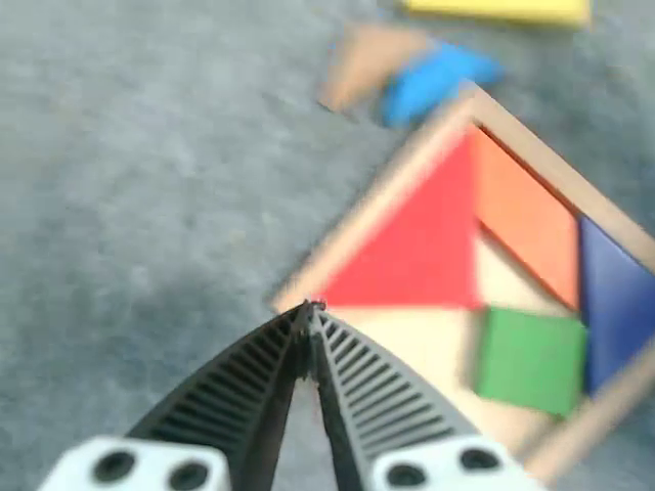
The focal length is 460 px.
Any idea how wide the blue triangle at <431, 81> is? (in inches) ~0.8 inches
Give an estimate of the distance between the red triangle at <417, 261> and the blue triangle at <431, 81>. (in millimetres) ~72 millimetres
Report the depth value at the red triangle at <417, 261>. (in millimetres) ~187 millimetres
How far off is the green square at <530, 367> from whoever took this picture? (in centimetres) ~17.9 centimetres
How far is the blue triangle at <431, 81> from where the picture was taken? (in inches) ~7.3 inches
